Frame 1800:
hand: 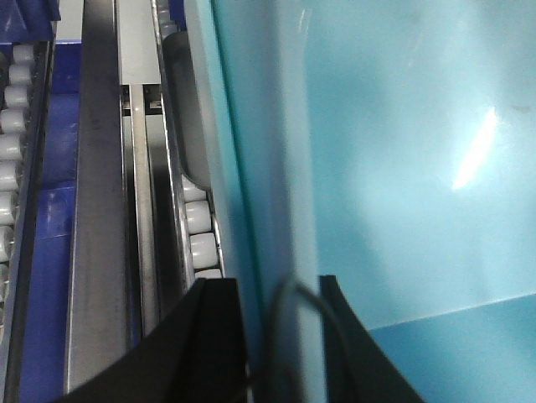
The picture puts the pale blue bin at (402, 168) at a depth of 20.4 cm.
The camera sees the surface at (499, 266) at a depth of 21.3 cm.
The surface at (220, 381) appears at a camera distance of 7.9 cm.
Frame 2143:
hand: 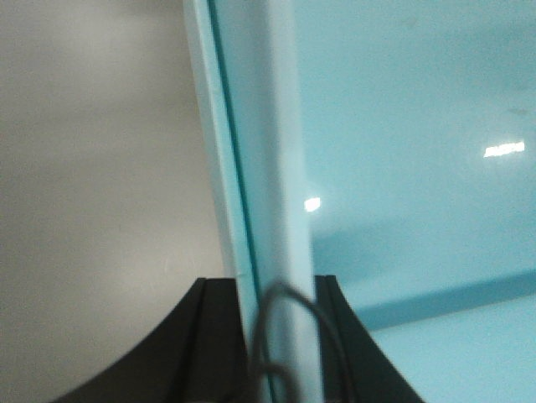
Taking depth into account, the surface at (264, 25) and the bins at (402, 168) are 14.9 cm apart.
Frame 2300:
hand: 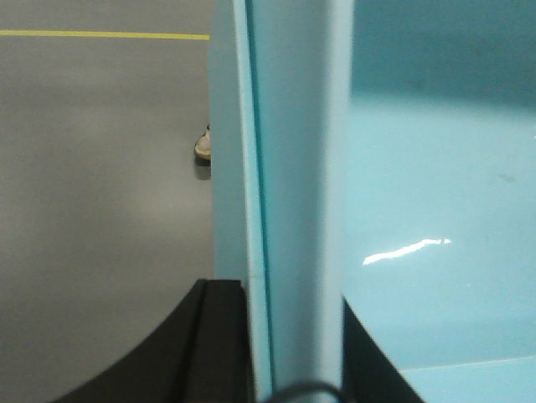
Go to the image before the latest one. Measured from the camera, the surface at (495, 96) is 20.3 cm away.
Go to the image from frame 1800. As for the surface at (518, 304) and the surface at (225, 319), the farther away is the surface at (518, 304).
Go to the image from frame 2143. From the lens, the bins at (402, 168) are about 19.7 cm away.
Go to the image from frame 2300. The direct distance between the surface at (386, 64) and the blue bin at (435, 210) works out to 7.6 cm.
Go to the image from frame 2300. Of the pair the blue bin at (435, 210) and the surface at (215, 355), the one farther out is the blue bin at (435, 210).
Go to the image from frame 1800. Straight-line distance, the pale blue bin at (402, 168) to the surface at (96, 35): 41.0 cm.
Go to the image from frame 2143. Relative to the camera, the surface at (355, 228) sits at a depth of 20.0 cm.
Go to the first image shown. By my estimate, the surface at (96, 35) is 47.9 cm from the camera.
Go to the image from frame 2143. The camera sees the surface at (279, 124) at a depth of 6.8 cm.
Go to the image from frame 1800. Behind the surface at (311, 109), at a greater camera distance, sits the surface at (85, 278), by 10.4 cm.
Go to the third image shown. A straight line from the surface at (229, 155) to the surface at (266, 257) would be 6.9 cm long.
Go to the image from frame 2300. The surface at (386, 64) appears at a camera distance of 20.4 cm.
